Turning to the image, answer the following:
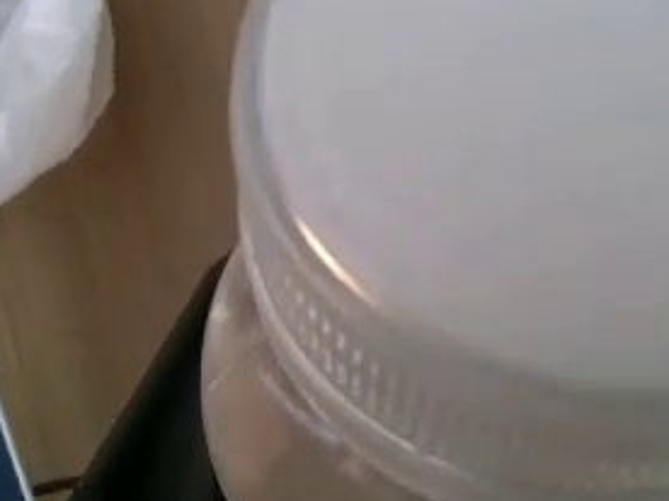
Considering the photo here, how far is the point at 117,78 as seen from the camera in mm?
449

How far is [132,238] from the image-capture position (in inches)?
16.39

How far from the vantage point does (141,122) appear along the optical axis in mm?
452

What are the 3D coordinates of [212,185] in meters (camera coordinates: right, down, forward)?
(-0.071, -0.037, 0.473)

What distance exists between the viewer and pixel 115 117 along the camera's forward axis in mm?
437

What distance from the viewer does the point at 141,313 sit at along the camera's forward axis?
40.1cm

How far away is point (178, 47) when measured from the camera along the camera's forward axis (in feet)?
1.635

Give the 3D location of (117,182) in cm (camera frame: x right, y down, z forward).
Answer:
(-11.2, -3.4, 42.2)

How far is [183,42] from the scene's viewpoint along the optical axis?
504mm

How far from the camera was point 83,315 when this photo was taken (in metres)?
0.378

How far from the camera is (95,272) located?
0.392m

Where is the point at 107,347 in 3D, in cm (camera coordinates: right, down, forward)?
(-10.7, 4.7, 38.0)
